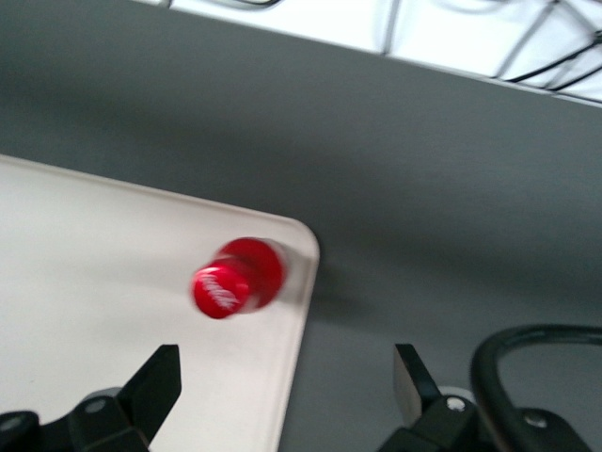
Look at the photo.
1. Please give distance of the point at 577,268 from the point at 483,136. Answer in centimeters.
approx. 16.6 centimeters
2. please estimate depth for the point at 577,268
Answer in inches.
approx. 14.5 inches
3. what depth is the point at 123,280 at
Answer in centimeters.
approx. 35.7 centimeters
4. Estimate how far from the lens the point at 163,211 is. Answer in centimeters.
approx. 36.3 centimeters
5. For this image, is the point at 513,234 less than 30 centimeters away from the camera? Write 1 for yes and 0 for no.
0
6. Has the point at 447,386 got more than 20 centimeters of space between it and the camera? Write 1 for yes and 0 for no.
1
